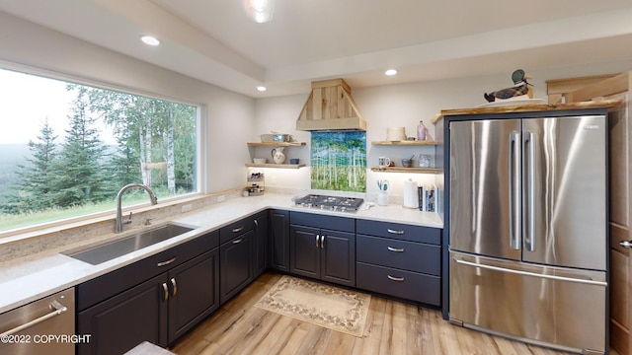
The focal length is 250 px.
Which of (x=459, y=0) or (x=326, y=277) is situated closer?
(x=459, y=0)

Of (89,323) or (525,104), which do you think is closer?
(89,323)

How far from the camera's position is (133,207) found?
233 centimetres

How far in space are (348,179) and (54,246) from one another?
2.80m

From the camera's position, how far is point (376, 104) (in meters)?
3.13

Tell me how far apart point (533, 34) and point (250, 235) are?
3109 millimetres

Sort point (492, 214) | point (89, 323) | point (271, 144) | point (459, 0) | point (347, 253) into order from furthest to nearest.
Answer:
point (271, 144) → point (347, 253) → point (492, 214) → point (459, 0) → point (89, 323)

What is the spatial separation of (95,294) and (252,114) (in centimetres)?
294

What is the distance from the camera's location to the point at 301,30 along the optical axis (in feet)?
6.84

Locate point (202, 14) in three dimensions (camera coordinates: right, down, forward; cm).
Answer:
(-86, -124, 187)

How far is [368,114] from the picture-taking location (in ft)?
10.4

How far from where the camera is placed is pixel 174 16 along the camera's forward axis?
1896 mm

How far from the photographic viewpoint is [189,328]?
6.47 feet

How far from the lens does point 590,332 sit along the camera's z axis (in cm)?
181

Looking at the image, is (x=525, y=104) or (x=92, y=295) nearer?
(x=92, y=295)

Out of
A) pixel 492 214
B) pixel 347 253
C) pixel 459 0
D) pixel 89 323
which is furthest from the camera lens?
pixel 347 253

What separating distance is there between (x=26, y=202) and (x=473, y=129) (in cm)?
340

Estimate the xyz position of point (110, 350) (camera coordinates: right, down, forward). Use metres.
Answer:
(-1.22, 1.02, 1.46)

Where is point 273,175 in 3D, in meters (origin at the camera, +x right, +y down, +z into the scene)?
(-0.66, -0.04, 3.79)

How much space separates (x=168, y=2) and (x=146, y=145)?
53.8 inches

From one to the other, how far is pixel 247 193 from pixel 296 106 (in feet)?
4.79

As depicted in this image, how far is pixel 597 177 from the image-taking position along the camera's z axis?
69.6 inches

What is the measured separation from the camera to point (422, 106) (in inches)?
115
